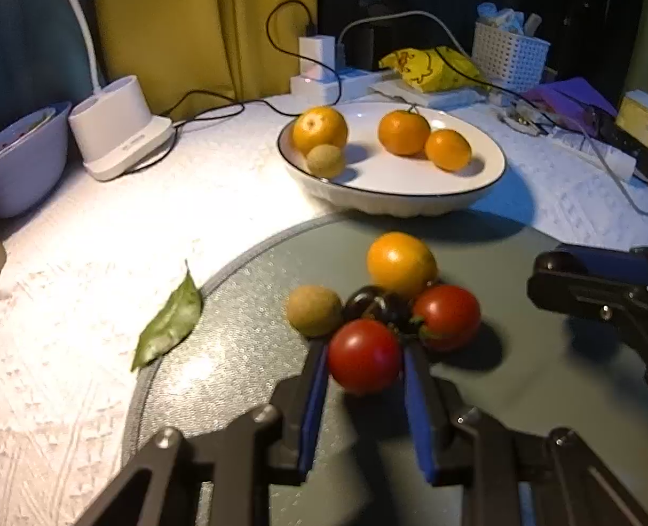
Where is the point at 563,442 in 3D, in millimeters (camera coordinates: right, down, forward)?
(57, 44, 54)

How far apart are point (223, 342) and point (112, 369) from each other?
0.066m

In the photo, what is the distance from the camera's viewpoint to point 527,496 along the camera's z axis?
0.086m

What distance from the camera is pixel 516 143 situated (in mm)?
304

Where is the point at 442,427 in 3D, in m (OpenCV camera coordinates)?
(0.029, 0.041, 0.070)

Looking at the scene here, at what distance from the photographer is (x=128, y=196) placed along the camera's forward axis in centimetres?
24.7

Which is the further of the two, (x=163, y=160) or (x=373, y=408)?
(x=163, y=160)

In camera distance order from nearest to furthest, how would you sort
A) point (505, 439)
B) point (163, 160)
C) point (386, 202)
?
1. point (505, 439)
2. point (386, 202)
3. point (163, 160)

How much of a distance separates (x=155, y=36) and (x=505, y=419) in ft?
1.485

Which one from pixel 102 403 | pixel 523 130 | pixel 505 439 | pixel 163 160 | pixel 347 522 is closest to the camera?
pixel 505 439

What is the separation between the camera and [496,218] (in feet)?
0.692

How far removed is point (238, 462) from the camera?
0.061 meters

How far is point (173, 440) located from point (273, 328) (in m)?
0.091

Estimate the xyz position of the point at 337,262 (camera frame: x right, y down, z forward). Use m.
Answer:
(0.008, 0.000, 0.186)

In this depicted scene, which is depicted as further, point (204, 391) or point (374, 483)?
point (204, 391)

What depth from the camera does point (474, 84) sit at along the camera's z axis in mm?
369

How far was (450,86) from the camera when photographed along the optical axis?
352 millimetres

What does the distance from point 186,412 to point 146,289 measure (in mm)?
84

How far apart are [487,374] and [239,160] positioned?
25.2cm

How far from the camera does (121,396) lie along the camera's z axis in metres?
0.129

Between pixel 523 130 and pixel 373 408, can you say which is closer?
pixel 373 408

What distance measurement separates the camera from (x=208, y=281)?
17.8 cm

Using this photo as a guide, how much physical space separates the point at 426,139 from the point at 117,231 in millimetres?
254
